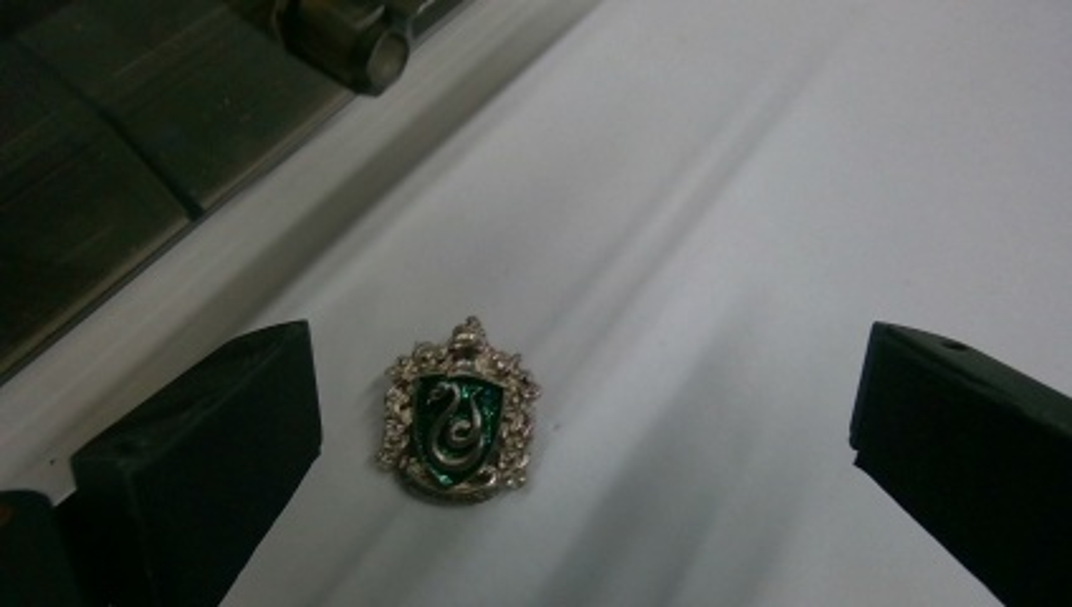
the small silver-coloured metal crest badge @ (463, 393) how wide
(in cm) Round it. 3 cm or so.
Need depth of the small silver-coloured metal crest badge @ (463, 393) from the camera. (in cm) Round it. Approximately 12 cm.
